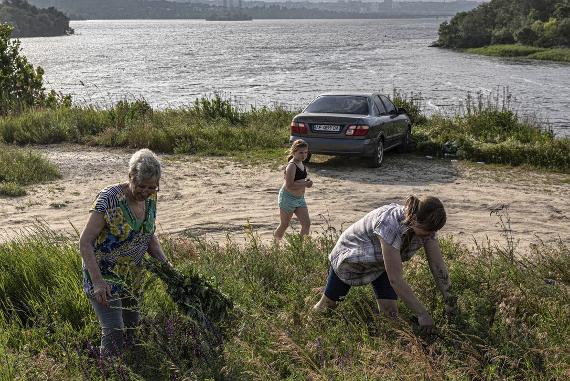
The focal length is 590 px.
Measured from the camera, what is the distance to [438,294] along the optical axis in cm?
474

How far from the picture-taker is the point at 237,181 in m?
11.6

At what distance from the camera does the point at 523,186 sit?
1167 centimetres

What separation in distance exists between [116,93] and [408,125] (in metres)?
31.4

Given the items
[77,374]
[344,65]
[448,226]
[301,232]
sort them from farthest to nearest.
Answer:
1. [344,65]
2. [448,226]
3. [301,232]
4. [77,374]

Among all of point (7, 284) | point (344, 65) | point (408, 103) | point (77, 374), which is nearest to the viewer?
point (77, 374)

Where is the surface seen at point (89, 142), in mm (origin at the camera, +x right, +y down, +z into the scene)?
(-5024, -1227, 15216)

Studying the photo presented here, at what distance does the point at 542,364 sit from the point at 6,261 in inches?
170

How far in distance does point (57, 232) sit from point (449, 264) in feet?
17.3

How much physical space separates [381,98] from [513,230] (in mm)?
6567

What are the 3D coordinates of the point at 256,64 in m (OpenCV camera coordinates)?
(-3.39, -15.11, 70.65)

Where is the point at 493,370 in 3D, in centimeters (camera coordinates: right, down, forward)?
(114, 98, 321)

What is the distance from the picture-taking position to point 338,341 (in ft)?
13.4

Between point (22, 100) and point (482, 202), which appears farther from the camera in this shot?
point (22, 100)

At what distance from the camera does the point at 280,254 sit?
608 centimetres

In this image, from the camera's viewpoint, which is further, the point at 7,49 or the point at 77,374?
the point at 7,49

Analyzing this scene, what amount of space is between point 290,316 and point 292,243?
72.9 inches

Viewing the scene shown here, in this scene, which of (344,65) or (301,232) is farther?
(344,65)

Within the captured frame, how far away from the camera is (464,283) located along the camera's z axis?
16.9 feet

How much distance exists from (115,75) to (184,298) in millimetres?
59011

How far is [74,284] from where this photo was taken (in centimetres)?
455

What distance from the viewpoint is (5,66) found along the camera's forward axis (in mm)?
18895

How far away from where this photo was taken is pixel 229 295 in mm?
4473
